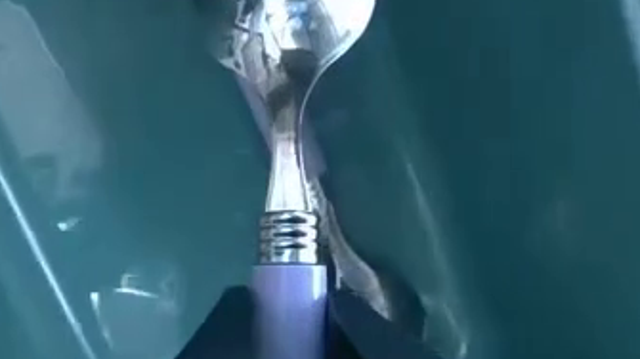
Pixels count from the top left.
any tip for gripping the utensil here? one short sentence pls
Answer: Grip it by the handle rather than the smooth, rounded metal head.
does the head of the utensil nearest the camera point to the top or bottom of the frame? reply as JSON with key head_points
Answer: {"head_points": "top"}
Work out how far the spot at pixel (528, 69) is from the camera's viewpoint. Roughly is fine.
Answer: 0.14 m
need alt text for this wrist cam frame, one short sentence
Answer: A shiny metal spoon with a purple handle seen over a glossy teal surface.
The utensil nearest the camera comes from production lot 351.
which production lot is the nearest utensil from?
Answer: Lot 351
